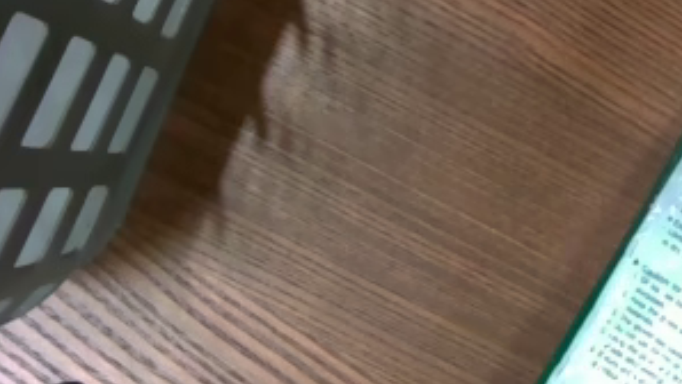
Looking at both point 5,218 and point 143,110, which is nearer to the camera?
point 5,218

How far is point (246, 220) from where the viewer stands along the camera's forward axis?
273 millimetres

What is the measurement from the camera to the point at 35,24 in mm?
163

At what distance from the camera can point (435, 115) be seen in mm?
261

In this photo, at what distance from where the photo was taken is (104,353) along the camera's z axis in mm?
283

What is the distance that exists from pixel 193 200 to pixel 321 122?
53mm

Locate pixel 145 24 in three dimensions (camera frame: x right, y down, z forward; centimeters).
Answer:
(-5.0, -4.5, 20.9)

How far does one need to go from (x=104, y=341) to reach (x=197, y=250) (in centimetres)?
4.5

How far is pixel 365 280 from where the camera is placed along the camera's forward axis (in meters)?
0.264

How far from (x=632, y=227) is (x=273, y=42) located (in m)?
0.142

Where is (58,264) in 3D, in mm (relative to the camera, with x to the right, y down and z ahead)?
(-76, 20, 226)

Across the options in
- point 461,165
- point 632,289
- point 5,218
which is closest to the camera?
point 5,218

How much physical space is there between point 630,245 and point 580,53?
7.0 cm

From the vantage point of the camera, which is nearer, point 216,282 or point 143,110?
point 143,110

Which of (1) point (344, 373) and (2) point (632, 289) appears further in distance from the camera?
(1) point (344, 373)

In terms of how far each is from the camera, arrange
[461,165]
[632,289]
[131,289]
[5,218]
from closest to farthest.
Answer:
[5,218] < [632,289] < [461,165] < [131,289]

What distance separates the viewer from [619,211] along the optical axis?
0.247 meters

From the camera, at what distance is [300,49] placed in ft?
0.890

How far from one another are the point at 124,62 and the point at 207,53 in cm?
7.2

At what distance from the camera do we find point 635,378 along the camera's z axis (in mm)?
229

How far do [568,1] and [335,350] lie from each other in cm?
14.8

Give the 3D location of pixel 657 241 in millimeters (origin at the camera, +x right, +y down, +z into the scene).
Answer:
(104, 17, 232)

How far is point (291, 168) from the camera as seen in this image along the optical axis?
271 millimetres
